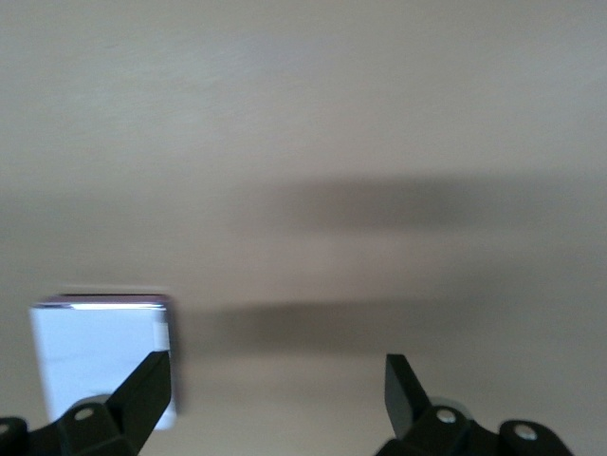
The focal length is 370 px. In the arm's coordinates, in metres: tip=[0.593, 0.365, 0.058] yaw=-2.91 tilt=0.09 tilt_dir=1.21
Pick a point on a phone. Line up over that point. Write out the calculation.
Phone: pixel (94, 351)
Spot straight below the gripper: (292, 307)
Gap right in the picture ~ -0.118 m
Gap up in the picture ~ -0.022 m
Picture right, in the arm's axes = (cos(yaw), sin(yaw)) = (cos(-2.91), sin(-2.91)) = (-0.973, -0.230)
Picture up, in the arm's axes = (-sin(yaw), cos(yaw)) = (0.230, -0.973)
Move = gap right * picture right + gap up * picture up = -0.118 * (-0.973, -0.230) + (-0.022) * (0.230, -0.973) = (0.110, 0.049) m
Target = tip + move = (0.593, 0.365) + (0.110, 0.049) = (0.703, 0.414) m
Distance to move = sqrt(0.110**2 + 0.049**2) = 0.120 m
Lined up to begin with (within 0.02 m)? 0.120 >= 0.02, so no
